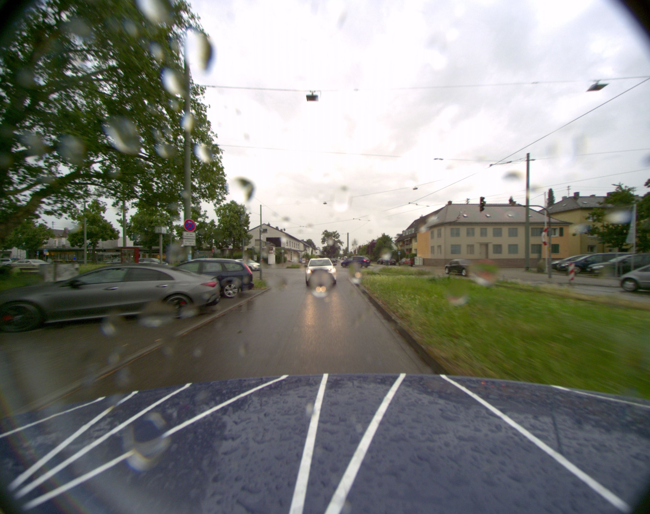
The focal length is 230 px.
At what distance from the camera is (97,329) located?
17.9 feet

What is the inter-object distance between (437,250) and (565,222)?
789 inches

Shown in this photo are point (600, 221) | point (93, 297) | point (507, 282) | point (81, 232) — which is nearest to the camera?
point (93, 297)

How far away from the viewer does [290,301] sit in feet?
29.7

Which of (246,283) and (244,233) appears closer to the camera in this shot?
(246,283)

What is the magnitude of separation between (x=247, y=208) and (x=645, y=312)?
47465mm

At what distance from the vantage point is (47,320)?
4.81m

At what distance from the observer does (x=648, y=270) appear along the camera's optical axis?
31.9 feet

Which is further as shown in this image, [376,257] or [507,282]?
[376,257]

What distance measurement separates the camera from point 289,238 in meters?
57.7

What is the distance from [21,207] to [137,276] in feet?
46.1

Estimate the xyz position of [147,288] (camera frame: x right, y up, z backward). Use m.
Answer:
(-4.42, -0.72, -5.65)

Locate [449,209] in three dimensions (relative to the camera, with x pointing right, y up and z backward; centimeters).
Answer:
(2129, 866, -3941)

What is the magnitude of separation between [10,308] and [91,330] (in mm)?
1322

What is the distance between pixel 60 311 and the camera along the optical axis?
4.91 meters

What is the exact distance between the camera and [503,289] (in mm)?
10514

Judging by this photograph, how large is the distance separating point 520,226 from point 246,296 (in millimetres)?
27442

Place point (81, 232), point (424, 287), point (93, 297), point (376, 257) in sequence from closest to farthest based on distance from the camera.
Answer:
point (93, 297) < point (424, 287) < point (81, 232) < point (376, 257)

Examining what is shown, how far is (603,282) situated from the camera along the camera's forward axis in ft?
46.3

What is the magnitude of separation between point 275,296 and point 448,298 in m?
6.71

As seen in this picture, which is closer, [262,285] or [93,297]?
[93,297]

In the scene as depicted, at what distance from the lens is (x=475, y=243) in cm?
3587

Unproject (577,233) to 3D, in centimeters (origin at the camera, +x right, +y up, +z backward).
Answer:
(4375, 450, -3973)
